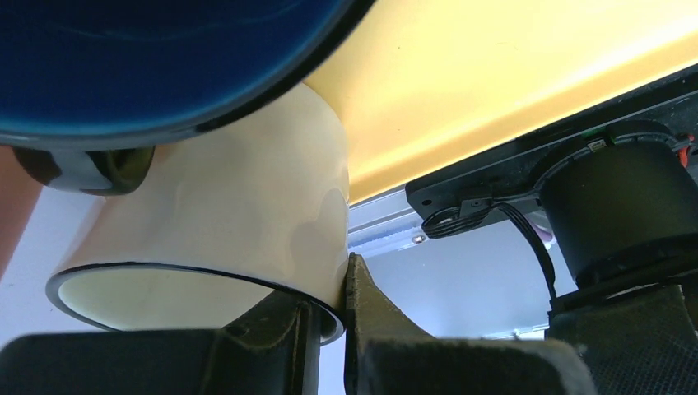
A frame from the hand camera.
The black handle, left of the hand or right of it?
Left.

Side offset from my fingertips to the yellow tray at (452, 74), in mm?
49mm to the right.

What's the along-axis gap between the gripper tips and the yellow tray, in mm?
55mm.

